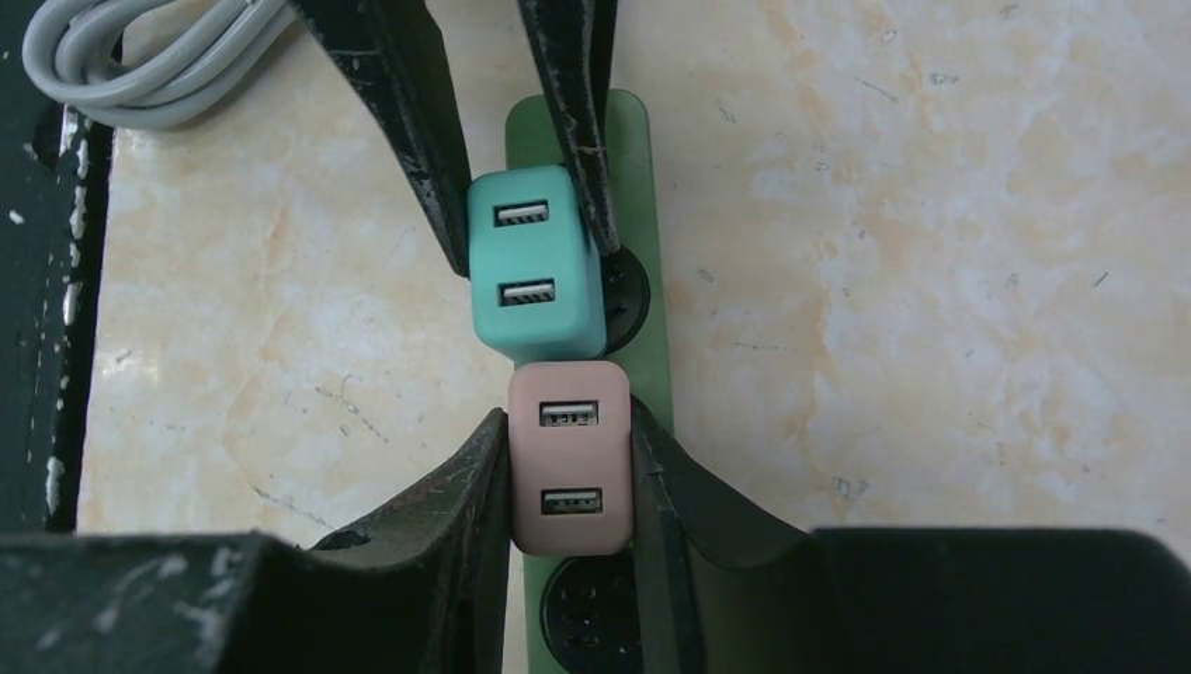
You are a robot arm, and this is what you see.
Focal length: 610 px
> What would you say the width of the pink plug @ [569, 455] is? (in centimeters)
2.5 centimeters
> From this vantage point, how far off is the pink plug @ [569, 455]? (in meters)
0.125 meters
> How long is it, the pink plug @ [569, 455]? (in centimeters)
3.9 centimeters
